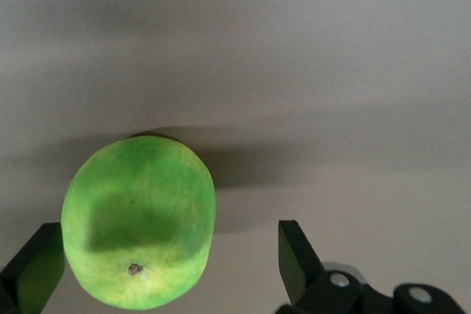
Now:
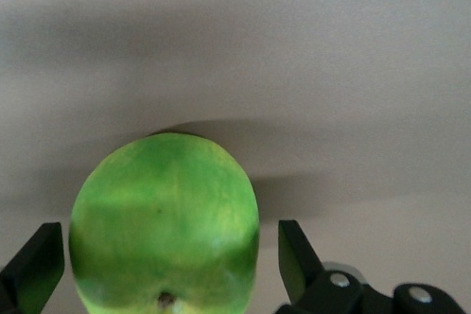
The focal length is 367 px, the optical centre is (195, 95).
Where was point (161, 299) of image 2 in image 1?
[131, 268]
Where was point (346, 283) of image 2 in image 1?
on the gripper
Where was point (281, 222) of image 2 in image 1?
on the gripper
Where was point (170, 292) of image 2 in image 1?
[138, 263]
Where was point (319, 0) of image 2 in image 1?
[276, 35]
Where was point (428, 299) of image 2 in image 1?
on the gripper
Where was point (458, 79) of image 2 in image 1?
[388, 106]
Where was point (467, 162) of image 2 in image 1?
[394, 173]
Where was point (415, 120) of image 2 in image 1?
[353, 137]
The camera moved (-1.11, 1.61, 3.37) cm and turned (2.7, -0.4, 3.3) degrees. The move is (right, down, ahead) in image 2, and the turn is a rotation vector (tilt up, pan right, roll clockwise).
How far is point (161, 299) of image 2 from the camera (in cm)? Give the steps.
In image 1: (131, 268)
Lens distortion: small
With the camera's turn undone = (131, 268) rotated by (-2.7, 0.4, -3.3) degrees = (143, 293)
Parallax in x = 143 - 161 = -18 px
Pixels from centre = 143 - 195 = -52 px
Depth = (focal length * move right - pixels from centre * move ahead) / parallax = (367 * (-1.11) - (-52) * 3.37) / (-18) = (-407.37 - (-175.24)) / (-18) = -232.13 / (-18) = 12.9 cm
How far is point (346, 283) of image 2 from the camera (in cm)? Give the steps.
In image 1: it moves with the camera, so can't triangulate
Depth: about 10.2 cm
